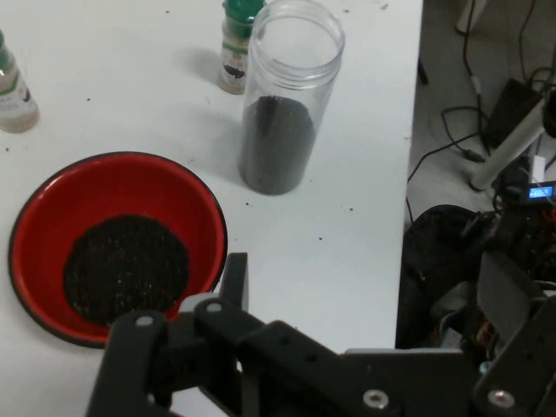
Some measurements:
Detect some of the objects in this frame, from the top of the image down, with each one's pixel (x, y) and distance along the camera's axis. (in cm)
- spice bottle: [237, 26]; 45.6 cm
- clear plastic jar: [295, 49]; 35.1 cm
- spice bottle: [19, 112]; 46.8 cm
- red bowl: [88, 192]; 43.0 cm
- black bag: [442, 250]; 92.1 cm

